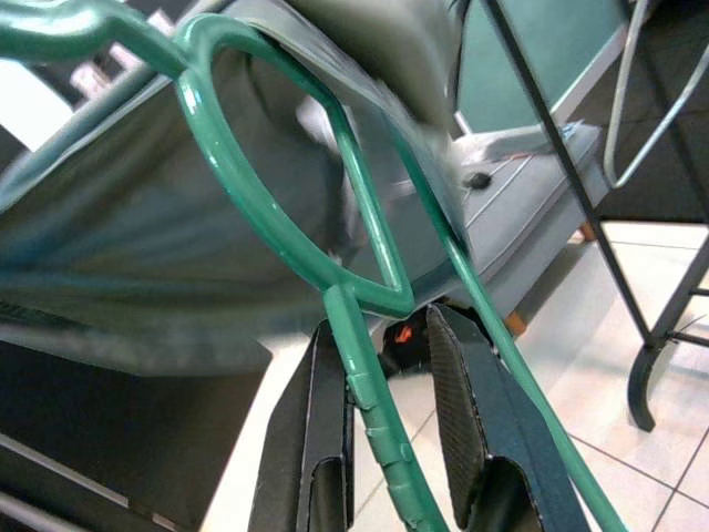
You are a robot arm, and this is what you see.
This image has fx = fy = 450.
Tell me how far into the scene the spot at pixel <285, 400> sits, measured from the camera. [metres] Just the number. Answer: 0.080
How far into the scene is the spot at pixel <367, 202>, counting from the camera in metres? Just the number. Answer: 0.135
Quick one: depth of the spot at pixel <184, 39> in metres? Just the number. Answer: 0.086
